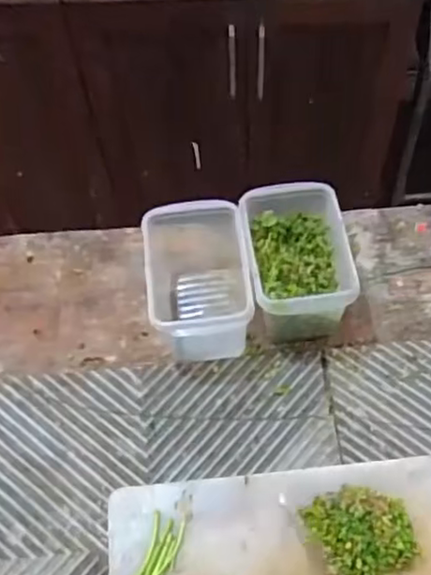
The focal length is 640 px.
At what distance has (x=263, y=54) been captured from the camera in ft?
4.400

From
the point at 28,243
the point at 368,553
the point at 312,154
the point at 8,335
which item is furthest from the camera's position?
the point at 312,154

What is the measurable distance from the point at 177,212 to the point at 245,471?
0.938ft

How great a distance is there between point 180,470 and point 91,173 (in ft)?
3.658

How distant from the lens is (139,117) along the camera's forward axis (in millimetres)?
1509

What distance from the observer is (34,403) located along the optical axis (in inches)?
27.16

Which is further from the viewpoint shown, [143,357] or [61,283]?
[61,283]

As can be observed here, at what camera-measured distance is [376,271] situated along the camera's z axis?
77.1 centimetres

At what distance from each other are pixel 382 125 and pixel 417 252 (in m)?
0.728

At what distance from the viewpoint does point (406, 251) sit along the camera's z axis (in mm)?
783

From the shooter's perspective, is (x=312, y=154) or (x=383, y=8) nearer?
(x=383, y=8)

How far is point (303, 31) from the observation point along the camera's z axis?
128.2cm

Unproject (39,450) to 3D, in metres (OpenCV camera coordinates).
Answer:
(-0.182, 0.170, 0.655)

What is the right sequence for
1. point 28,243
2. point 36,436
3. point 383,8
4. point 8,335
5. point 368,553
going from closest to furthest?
1. point 368,553
2. point 36,436
3. point 8,335
4. point 28,243
5. point 383,8

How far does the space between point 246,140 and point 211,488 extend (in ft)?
3.321

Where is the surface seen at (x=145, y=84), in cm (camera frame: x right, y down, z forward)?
(-14.0, -40.8, 145.0)

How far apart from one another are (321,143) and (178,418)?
90.7 centimetres

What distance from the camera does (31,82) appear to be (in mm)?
1466

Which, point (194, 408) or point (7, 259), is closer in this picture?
point (194, 408)

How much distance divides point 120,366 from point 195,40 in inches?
33.57

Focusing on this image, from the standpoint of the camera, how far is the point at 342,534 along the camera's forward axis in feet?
1.840

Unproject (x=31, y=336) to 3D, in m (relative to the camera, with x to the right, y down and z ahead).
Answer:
(-0.211, 0.060, 0.756)

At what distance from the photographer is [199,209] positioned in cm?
71.7
